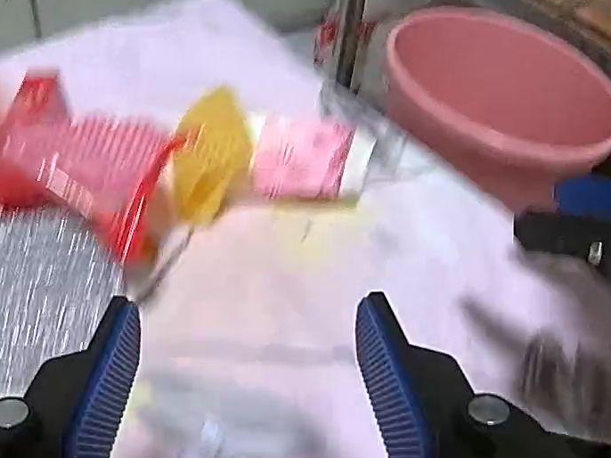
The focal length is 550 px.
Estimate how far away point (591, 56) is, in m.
0.48
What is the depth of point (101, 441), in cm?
8.7
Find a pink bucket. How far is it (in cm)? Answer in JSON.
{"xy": [495, 94], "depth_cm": 54.3}
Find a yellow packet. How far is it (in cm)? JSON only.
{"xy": [213, 162], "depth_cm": 29.5}
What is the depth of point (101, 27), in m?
0.45
